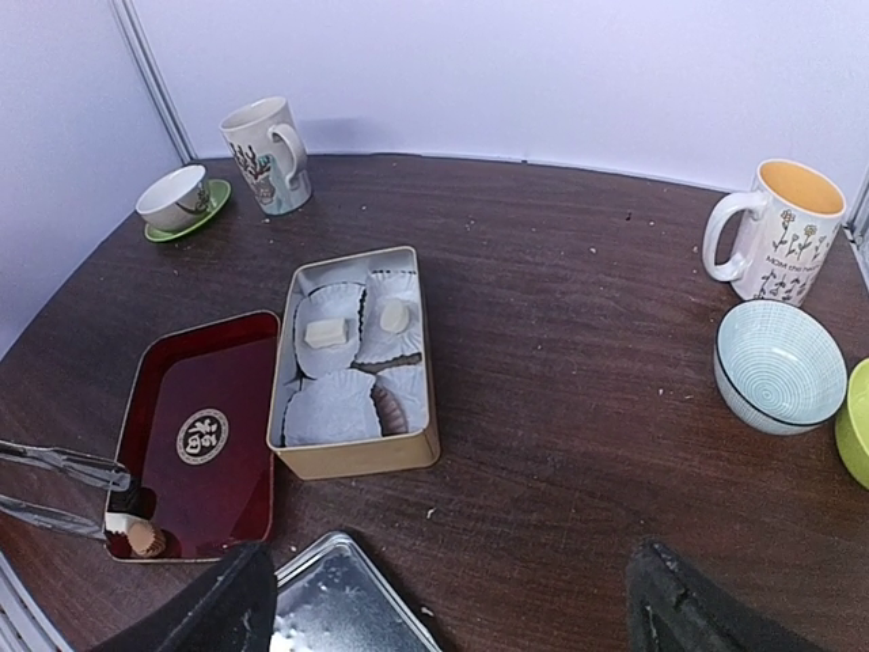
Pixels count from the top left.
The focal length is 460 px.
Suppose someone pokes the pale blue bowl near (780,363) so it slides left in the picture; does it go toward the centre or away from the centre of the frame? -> toward the centre
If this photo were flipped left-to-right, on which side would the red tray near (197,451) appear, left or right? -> right
